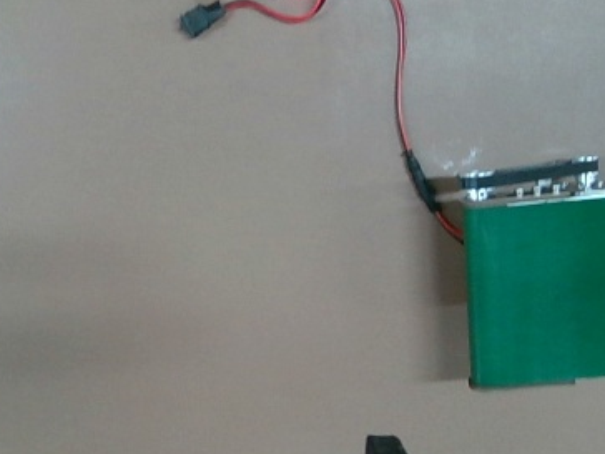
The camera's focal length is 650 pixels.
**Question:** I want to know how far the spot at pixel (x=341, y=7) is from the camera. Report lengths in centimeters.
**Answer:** 55.1 cm

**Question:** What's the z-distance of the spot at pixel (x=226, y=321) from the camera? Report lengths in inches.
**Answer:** 23.2 in

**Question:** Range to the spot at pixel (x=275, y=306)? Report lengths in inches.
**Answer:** 23.3 in

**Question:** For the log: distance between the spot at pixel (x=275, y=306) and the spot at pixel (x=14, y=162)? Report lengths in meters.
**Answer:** 0.268 m

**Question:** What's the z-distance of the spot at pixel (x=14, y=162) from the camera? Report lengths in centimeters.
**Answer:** 54.5 cm

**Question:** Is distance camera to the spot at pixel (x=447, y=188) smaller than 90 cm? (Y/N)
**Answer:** Y

